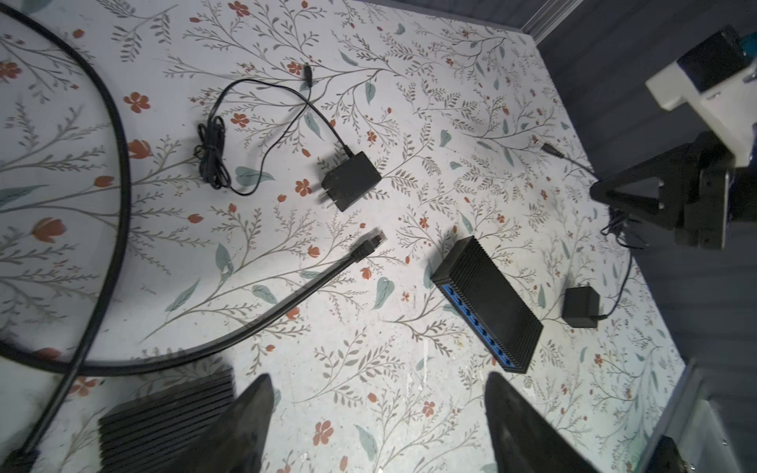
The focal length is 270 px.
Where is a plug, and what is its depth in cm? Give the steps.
Location: (348, 181)
Edges: (329, 196), (372, 163)
Apparent size = √((372 − 329)² + (196 − 163)²) = 54 px
Physical size ≈ 5.4 cm
Distance = focal length × physical size / apparent size = 270 × 5.4 / 54 = 27.0 cm
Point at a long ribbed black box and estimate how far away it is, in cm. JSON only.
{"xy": [469, 280], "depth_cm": 29.3}
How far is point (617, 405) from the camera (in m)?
0.390
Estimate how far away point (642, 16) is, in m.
0.480
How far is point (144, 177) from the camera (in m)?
0.206
